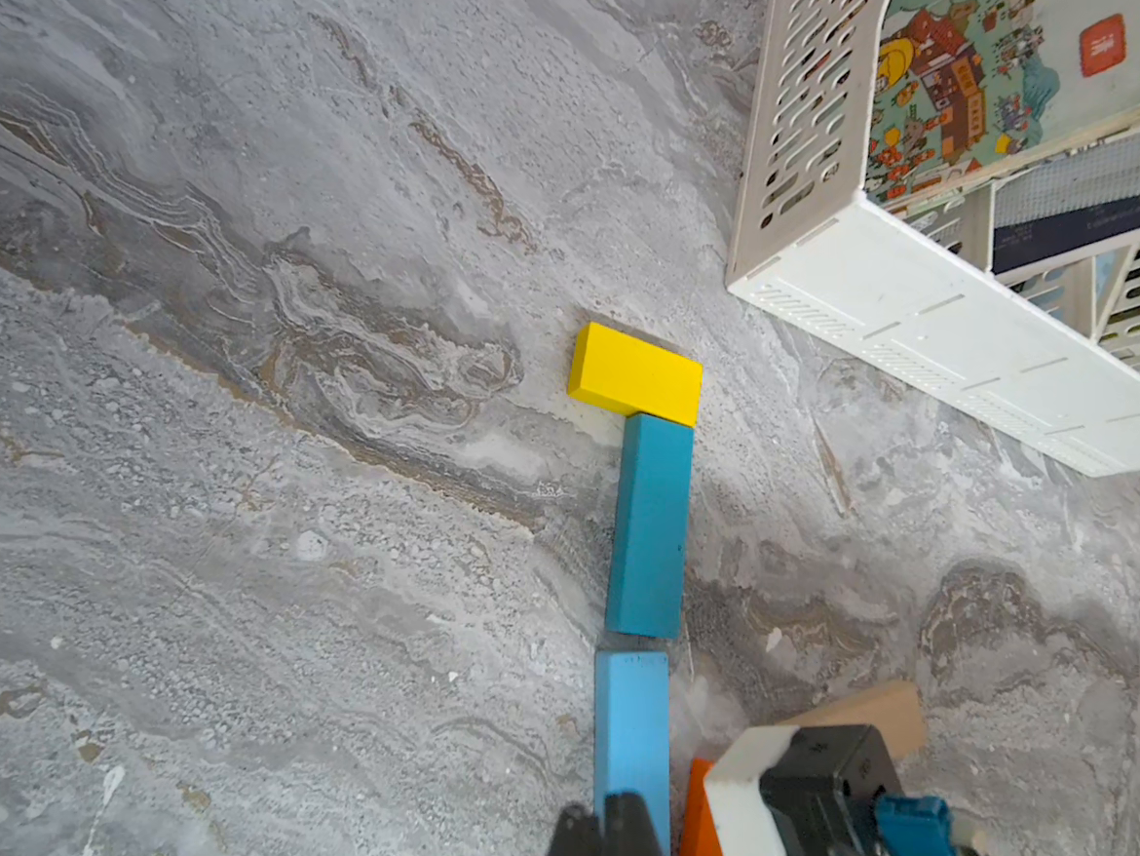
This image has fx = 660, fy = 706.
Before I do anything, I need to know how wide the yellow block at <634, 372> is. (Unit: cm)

3.3 centimetres, roughly.

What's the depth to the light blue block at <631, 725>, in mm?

The light blue block at <631, 725> sits about 267 millimetres away.

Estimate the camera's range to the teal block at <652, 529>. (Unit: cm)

28.4 centimetres from the camera.

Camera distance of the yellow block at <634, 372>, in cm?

The camera is 29.2 centimetres from the yellow block at <634, 372>.

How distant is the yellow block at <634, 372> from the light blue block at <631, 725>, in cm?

Just about 13.9 centimetres.

